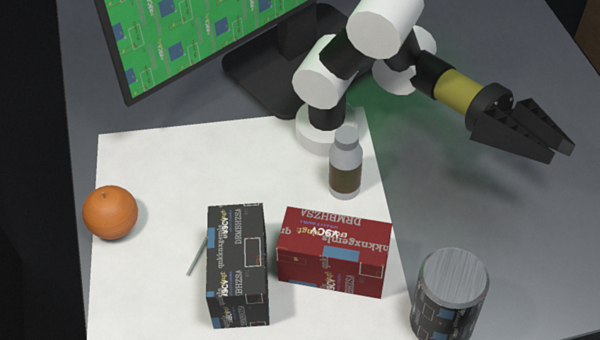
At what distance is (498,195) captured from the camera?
0.98m

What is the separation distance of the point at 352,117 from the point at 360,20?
228 mm

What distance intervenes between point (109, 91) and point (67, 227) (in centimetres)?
84.0

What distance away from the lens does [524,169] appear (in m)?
1.00

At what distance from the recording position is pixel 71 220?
1.87 metres

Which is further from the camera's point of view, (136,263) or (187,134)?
(187,134)

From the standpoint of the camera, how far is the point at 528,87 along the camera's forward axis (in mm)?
1099

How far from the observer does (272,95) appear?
1083mm

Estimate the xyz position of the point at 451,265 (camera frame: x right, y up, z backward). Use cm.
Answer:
(16.1, -10.1, -78.6)

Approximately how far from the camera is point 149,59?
0.91 meters

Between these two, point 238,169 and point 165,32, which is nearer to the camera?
point 165,32

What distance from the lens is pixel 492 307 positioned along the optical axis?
0.88 meters

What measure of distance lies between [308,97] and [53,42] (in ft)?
5.12

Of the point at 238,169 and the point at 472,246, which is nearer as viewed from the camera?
the point at 472,246

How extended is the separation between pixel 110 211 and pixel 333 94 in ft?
1.02

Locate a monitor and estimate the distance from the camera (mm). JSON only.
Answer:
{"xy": [209, 31], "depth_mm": 954}

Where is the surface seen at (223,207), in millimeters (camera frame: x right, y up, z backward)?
(-90, -44, -879)

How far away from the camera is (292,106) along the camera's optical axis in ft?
3.50
